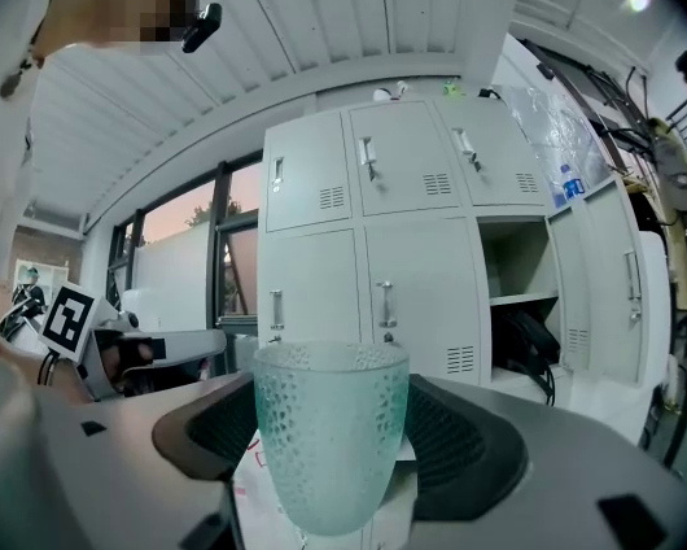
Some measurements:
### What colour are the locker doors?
Pale grey or off-white

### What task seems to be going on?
Gripping or moving a cup

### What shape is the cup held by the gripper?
It is a rounded tumbler that narrows towards the bottom.

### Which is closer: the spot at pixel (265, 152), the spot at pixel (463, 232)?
the spot at pixel (463, 232)

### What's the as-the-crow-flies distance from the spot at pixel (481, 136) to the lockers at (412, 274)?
around 0.498 m

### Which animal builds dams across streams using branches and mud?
The beaver

